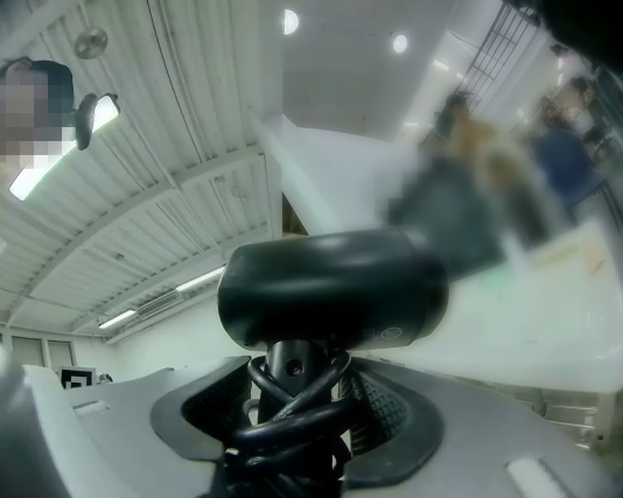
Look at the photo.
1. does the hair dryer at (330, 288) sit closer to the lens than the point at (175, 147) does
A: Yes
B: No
A
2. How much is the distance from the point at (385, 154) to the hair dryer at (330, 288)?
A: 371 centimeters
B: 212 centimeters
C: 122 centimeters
A
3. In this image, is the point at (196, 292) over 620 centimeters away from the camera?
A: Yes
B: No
B
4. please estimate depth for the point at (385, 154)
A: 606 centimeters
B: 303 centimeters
B
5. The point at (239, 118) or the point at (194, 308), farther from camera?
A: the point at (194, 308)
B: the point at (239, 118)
A
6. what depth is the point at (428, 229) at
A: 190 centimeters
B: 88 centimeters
B
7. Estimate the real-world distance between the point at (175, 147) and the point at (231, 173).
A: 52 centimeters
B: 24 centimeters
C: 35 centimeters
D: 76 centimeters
D
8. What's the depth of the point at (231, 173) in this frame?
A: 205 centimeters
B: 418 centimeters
A
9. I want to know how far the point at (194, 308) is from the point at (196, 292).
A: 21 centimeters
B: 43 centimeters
B
